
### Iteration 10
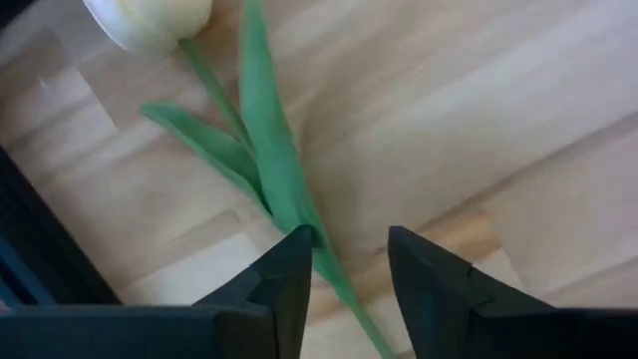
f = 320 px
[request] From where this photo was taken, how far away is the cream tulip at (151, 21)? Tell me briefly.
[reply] About 3.5 inches.

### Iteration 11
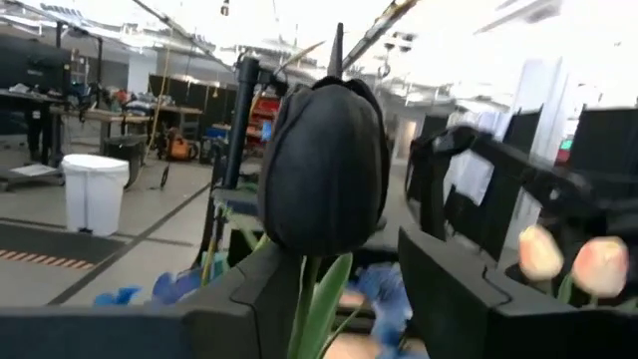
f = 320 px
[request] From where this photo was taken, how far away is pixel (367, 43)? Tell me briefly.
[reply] Roughly 161.4 inches.
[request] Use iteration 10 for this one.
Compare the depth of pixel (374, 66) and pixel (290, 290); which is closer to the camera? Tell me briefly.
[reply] That's pixel (290, 290).

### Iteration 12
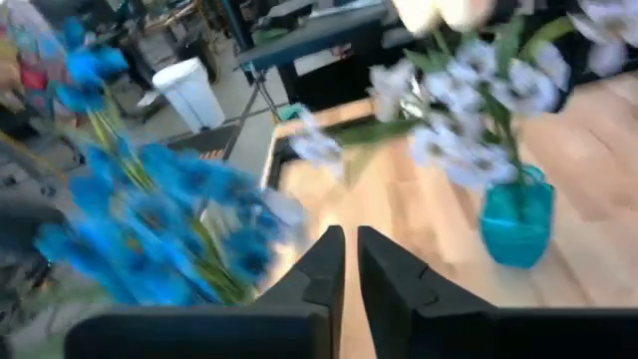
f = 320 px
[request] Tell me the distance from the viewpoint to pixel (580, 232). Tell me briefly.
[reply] Looks like 15.4 inches.
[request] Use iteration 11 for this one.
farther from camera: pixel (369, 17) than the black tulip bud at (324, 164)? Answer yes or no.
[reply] Yes
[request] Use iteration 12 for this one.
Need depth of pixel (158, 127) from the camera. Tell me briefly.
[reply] I'd say 140.7 inches.
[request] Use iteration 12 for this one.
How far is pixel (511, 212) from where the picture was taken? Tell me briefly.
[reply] Depth: 13.2 inches.
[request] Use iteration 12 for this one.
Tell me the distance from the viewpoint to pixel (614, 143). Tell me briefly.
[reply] Maybe 18.6 inches.
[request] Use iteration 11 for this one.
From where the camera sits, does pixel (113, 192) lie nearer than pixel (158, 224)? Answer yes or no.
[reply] Yes
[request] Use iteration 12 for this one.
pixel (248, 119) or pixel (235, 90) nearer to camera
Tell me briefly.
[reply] Should be pixel (248, 119).
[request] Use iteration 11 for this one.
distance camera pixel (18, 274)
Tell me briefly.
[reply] It's roughly 76.1 inches from the lens.
